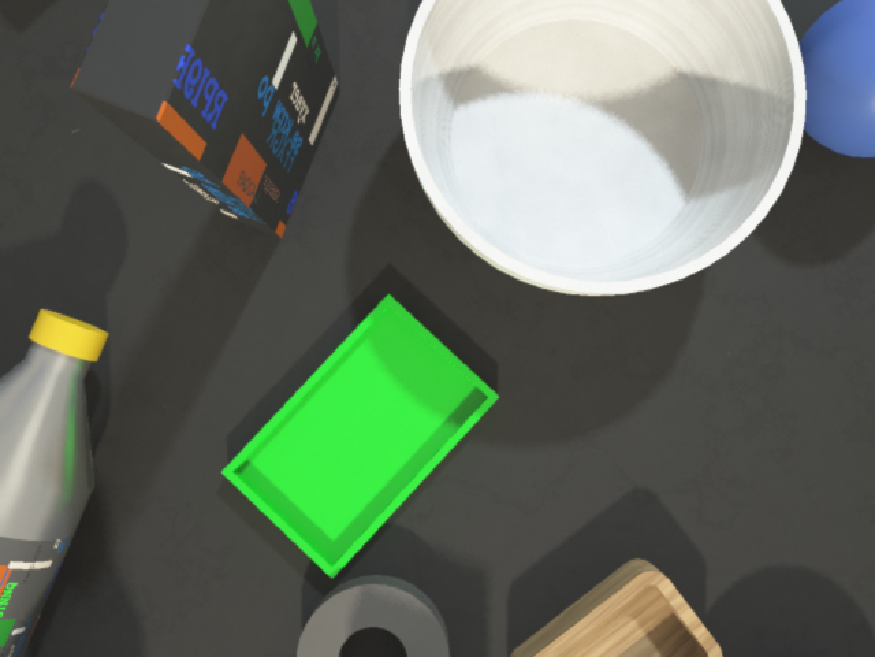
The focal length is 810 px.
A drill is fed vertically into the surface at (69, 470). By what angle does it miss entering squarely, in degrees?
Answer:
71
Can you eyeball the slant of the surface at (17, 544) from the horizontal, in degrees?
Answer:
46
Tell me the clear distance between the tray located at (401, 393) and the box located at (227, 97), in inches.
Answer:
2.3
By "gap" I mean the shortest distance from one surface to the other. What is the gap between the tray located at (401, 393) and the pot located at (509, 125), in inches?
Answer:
1.8
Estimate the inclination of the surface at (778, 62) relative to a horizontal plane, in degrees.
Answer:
86
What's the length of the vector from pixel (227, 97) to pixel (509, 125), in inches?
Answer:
6.7
